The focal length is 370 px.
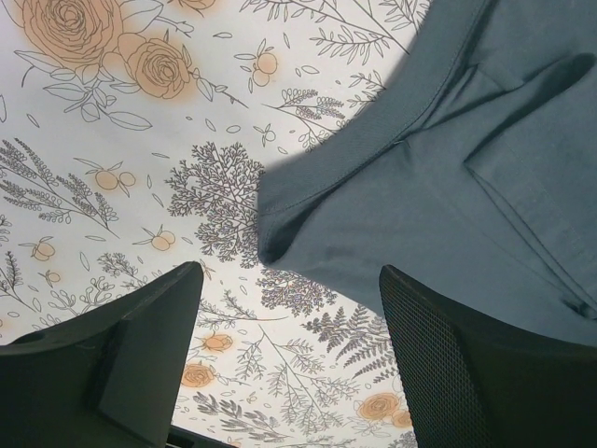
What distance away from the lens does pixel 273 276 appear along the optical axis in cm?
24.7

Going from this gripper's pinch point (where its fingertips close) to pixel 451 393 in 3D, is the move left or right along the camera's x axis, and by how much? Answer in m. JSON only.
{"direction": "right", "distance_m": 0.037}

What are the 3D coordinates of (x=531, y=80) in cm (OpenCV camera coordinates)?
(12.5, -7.6, 18.8)

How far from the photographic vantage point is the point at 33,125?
0.588 ft

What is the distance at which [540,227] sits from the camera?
23.9 cm

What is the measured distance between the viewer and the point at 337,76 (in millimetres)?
189

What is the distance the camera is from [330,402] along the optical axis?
0.33 metres

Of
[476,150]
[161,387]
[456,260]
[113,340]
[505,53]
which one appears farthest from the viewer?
[456,260]

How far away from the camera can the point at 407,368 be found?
113 millimetres

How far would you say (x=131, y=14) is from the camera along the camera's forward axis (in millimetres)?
163

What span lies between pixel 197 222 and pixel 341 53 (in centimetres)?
12.3

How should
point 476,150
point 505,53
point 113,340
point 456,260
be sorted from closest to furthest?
point 113,340, point 505,53, point 476,150, point 456,260

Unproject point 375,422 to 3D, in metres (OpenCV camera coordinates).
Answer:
(0.081, 0.188, 0.351)

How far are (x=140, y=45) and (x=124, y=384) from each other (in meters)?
0.15

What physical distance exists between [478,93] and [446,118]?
0.063ft

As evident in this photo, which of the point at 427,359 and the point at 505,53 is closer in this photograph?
the point at 427,359

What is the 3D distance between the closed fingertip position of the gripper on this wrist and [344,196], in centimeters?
7.9

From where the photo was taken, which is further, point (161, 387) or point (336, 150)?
point (336, 150)

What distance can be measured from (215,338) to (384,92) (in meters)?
0.20

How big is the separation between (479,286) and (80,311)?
0.28 meters

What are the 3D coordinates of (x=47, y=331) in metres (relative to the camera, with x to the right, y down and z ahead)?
(-0.053, 0.023, 0.079)

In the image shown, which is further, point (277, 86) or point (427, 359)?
point (277, 86)

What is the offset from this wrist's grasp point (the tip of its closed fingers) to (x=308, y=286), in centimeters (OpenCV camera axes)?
(1.3, 2.3, 10.6)

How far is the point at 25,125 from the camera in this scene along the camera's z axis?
179mm

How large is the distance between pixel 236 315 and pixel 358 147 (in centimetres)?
14.3

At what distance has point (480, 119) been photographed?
196 mm

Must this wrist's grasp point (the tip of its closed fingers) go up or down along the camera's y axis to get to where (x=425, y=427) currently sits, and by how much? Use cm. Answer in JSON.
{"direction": "down", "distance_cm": 3.6}
